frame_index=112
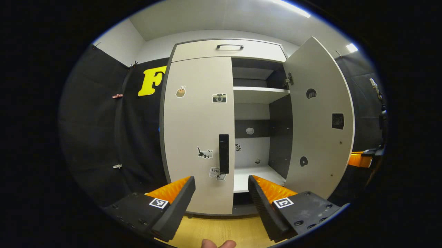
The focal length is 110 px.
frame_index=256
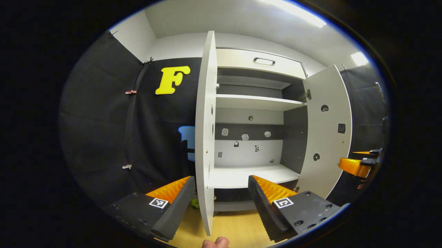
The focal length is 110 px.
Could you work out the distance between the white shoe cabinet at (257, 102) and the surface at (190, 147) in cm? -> 56.0
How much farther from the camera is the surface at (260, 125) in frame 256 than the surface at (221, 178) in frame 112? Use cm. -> 37.5
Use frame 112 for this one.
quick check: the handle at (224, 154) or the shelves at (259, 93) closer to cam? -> handle
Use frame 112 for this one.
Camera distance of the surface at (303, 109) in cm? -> 30.3
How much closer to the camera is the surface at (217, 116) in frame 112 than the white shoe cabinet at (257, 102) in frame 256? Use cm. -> 16.7
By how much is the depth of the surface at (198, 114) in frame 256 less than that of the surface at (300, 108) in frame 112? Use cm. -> 13.8
